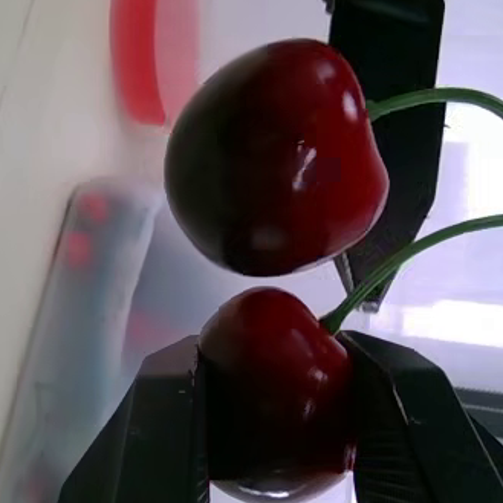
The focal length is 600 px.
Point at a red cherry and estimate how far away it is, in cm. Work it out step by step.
Location: (274, 170)
Edges: (238, 59), (302, 266)
Apparent size = sqrt((302 - 238)**2 + (266 - 59)**2) = 217 px
True size ~ 3.0 cm
Distance = focal length * true size / apparent size = 600 * 3.0 / 217 = 8.3 cm
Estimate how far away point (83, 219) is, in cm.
43.4
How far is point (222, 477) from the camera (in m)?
0.091
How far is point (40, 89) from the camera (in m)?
0.388
